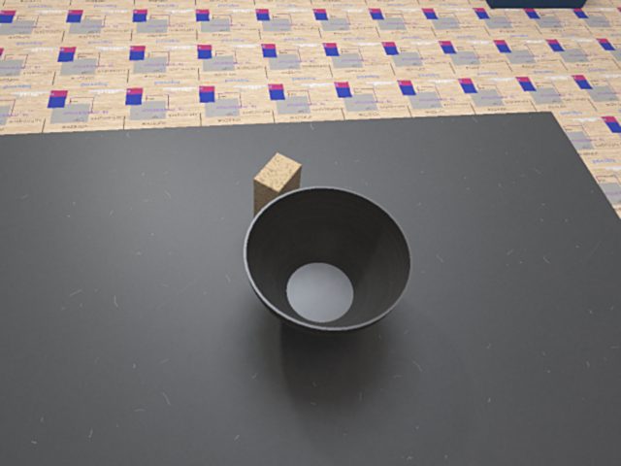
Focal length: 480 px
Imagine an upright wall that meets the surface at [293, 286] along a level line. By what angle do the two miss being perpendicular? approx. 0°
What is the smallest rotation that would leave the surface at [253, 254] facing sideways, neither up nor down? approx. 20°
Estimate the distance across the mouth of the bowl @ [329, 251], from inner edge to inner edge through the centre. approx. 5.9 inches
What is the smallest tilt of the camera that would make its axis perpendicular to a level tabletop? approx. 35°
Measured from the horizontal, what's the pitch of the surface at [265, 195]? approx. 90°
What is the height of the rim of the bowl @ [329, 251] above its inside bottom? approx. 3.0 inches
